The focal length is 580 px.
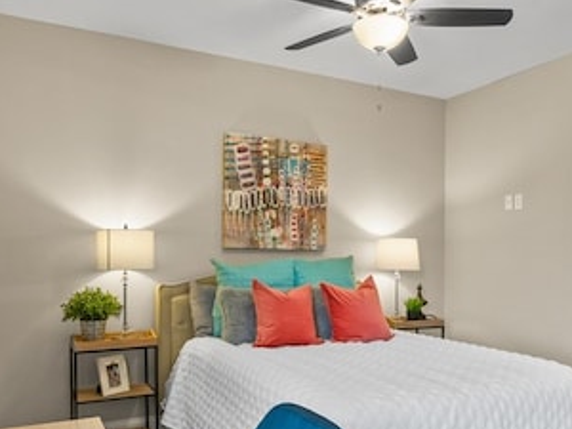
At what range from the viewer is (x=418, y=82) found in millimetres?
4776

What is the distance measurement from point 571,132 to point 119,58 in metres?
3.15

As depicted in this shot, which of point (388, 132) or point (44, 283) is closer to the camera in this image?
point (44, 283)

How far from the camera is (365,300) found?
3547 mm

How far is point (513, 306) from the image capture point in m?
4.37

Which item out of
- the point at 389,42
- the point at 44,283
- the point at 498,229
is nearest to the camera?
the point at 389,42

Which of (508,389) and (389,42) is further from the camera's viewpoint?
(389,42)

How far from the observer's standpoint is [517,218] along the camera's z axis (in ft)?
14.5

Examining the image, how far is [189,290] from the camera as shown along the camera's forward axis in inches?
153

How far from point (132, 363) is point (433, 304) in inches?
104

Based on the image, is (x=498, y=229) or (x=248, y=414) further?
(x=498, y=229)

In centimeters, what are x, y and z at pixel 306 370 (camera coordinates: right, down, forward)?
(10, 72, 258)

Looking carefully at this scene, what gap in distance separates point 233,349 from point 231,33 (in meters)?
2.03

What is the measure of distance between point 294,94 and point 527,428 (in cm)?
307

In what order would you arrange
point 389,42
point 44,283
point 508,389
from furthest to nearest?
point 44,283
point 389,42
point 508,389

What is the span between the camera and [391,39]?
106 inches

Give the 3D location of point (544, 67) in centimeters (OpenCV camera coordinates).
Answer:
(192, -108, 425)

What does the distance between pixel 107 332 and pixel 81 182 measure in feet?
3.23

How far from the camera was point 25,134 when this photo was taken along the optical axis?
12.1 ft

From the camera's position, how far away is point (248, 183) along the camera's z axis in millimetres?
4282

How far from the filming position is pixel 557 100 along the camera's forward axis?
4.12 meters

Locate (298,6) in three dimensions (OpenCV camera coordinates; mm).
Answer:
(81, -1186, 3404)

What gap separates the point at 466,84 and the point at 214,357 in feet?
10.4
